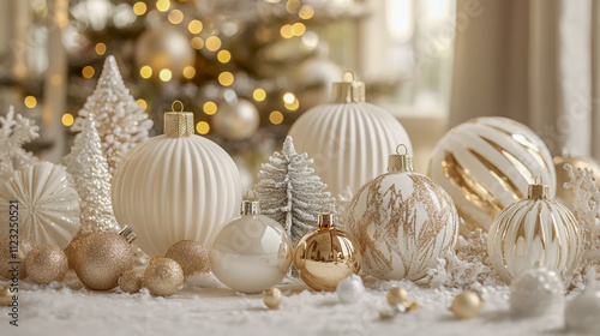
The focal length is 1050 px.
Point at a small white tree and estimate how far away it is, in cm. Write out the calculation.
Location: (91, 180)
Opposite edges: (88, 115), (99, 231)
Size in the image = √((99 − 88)² + (231 − 115)²) = 117 px
Actual size ≈ 9.7 cm
Depth = focal length × actual size / size in the image = 1050 × 9.7 / 117 = 87.1 cm
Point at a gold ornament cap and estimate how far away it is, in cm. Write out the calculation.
Location: (178, 121)
Opposite edges: (177, 101), (179, 137)
Size in the image = √((179 − 177)² + (137 − 101)²) = 36 px
Actual size ≈ 2.8 cm
Depth = focal length × actual size / size in the image = 1050 × 2.8 / 36 = 81.7 cm
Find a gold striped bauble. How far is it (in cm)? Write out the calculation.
Location: (490, 167)
Opposite edges: (442, 185), (545, 147)
Size in the image = √((545 − 442)² + (185 − 147)²) = 110 px
Actual size ≈ 9.1 cm
Depth = focal length × actual size / size in the image = 1050 × 9.1 / 110 = 86.9 cm
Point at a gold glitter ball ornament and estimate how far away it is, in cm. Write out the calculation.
Location: (402, 221)
Opposite edges: (401, 144), (403, 277)
Size in the image = √((403 − 401)² + (277 − 144)²) = 133 px
Actual size ≈ 9.8 cm
Depth = focal length × actual size / size in the image = 1050 × 9.8 / 133 = 77.4 cm
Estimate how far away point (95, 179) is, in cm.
87.7
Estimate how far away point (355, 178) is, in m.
0.878
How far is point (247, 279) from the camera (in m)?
0.751
